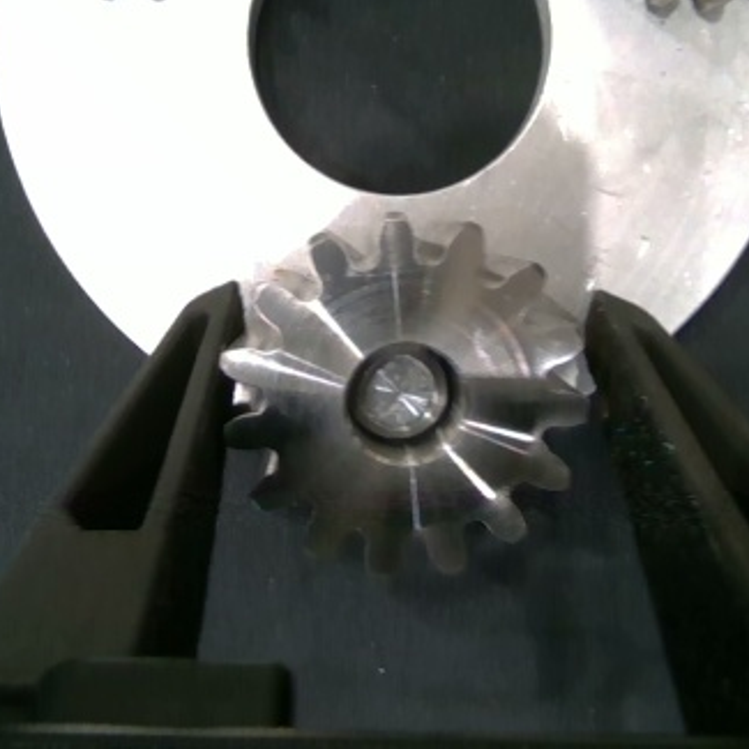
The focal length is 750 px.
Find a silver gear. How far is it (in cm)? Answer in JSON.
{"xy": [406, 369], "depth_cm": 9.9}
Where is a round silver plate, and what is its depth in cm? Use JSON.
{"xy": [621, 197], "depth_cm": 12.9}
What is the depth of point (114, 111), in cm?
12.7
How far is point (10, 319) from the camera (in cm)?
13.9
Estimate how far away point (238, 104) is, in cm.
12.6
